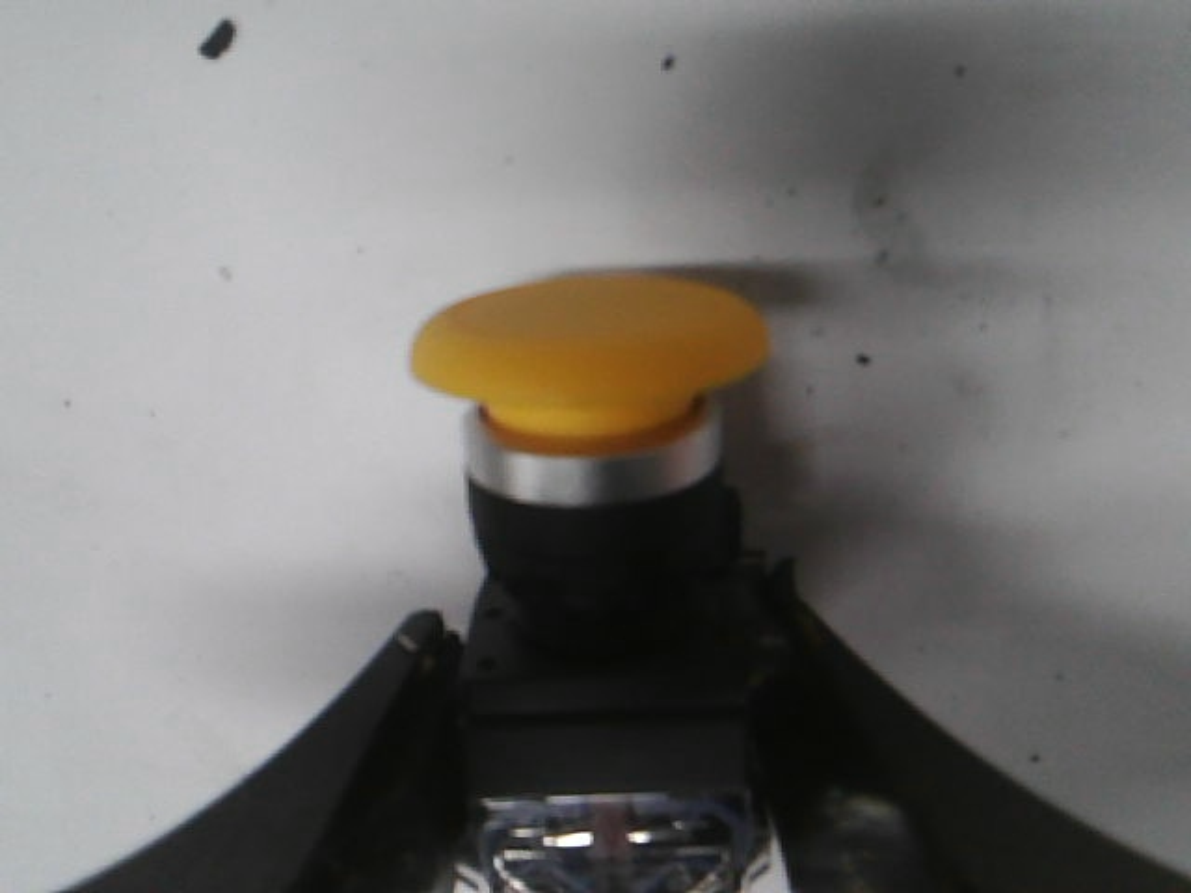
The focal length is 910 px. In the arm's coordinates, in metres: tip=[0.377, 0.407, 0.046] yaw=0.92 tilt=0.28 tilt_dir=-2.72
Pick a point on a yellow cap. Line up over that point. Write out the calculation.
Yellow cap: pixel (577, 358)
Where the gripper would land: (613, 676)
Gap right in the image ≈ 0.001 m
Gap up in the image ≈ 0.043 m
Image right, in the arm's axes = (cos(yaw), sin(yaw)) = (cos(0.92), sin(0.92)) = (0.606, 0.796)
Image up, in the arm's axes = (-sin(yaw), cos(yaw)) = (-0.796, 0.606)
Move = gap right · image right + gap up · image up = 0.001 · (0.606, 0.796) + 0.043 · (-0.796, 0.606) = (-0.034, 0.027) m
New position = tip + move = (0.377, 0.407) + (-0.034, 0.027) = (0.343, 0.434) m
Length of the move = √((-0.034)² + 0.027²) = 0.043 m
Already lined up (within 0.02 m)? 0.043 ≥ 0.02, so no
